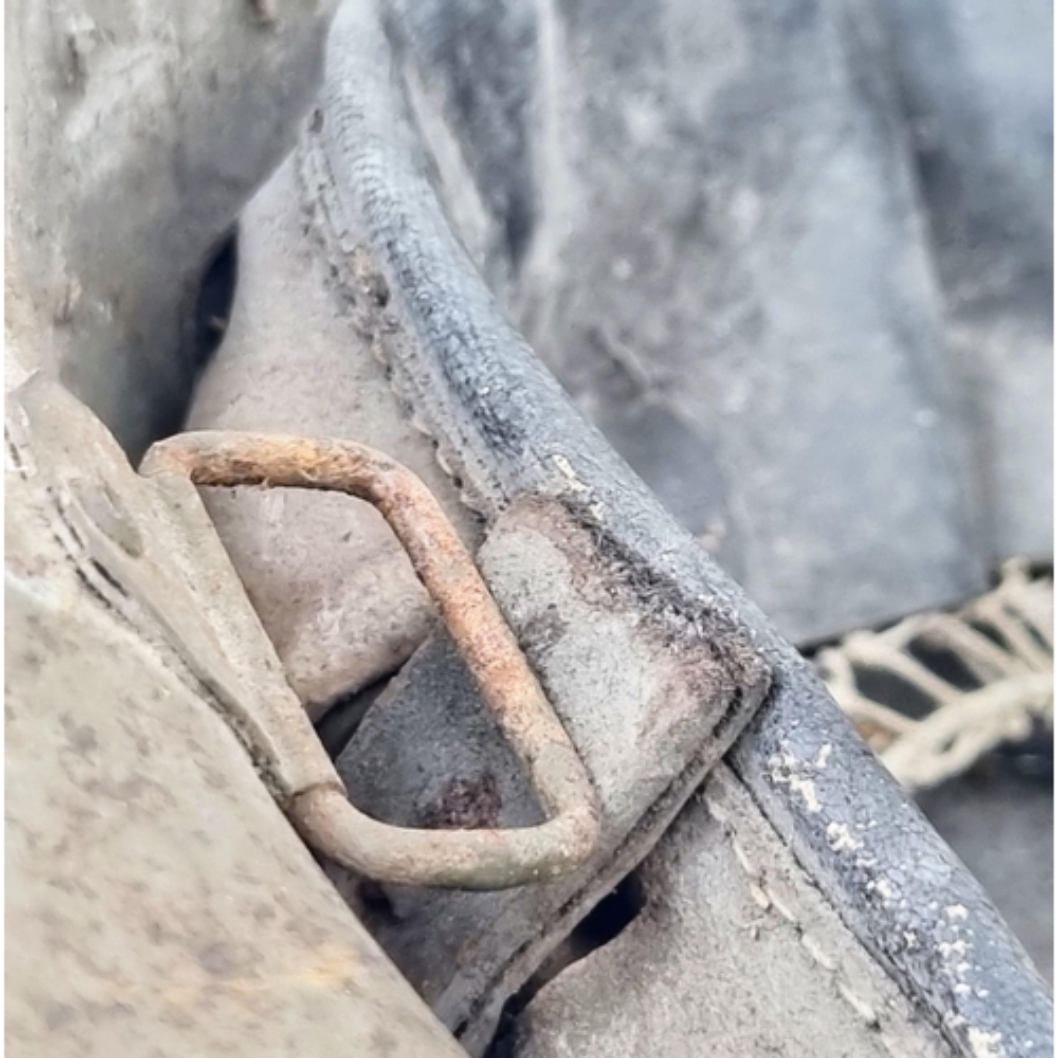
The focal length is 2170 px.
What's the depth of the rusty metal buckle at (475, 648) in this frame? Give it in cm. 16.8
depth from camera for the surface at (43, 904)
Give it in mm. 139
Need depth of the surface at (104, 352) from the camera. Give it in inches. 7.5
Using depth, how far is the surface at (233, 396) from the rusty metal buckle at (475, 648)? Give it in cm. 4.2
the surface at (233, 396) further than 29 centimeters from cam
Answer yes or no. No.
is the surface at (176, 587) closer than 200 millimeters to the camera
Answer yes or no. Yes.
